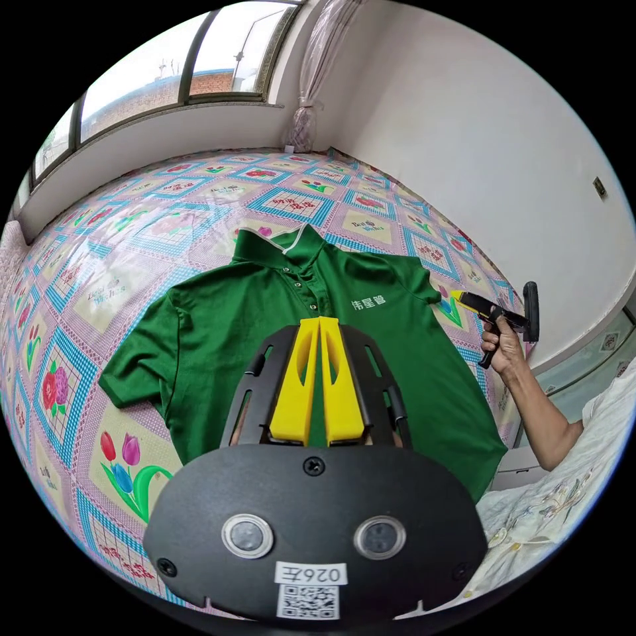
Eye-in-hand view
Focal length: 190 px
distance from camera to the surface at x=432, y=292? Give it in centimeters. 40.7
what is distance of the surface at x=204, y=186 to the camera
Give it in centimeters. 47.9
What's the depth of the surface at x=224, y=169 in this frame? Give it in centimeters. 60.2
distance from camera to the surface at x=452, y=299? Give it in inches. 17.7
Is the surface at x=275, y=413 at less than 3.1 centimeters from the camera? Nope
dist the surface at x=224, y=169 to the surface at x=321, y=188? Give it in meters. 0.468
